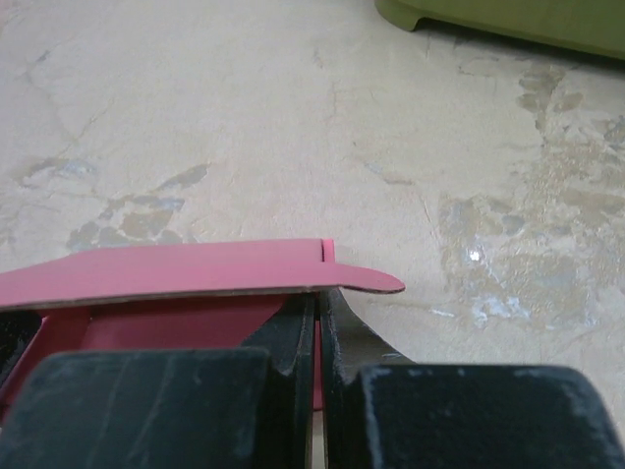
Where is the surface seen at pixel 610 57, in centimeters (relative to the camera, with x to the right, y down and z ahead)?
(22.8, -13.6, 29.0)

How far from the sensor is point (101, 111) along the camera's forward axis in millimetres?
281

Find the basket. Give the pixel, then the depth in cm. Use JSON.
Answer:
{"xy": [509, 20], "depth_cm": 27.1}

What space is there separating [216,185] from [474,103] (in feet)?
0.612

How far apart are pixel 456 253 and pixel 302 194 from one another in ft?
0.315

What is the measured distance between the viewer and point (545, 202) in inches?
8.93

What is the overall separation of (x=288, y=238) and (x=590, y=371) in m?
0.165

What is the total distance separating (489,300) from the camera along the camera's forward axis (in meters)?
0.198

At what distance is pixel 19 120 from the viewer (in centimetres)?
27.9

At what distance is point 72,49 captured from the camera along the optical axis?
32.0 centimetres

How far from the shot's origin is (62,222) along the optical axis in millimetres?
233

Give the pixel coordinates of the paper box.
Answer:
(174, 266)

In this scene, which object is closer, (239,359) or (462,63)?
(239,359)

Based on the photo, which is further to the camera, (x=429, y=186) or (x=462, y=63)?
(x=462, y=63)

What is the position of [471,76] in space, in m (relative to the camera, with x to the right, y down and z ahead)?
(0.118, -0.118, 0.285)

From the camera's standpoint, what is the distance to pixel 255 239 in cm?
22.2

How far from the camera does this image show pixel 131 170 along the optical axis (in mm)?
251

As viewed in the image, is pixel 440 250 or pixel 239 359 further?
pixel 440 250

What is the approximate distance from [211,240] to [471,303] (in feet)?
0.478
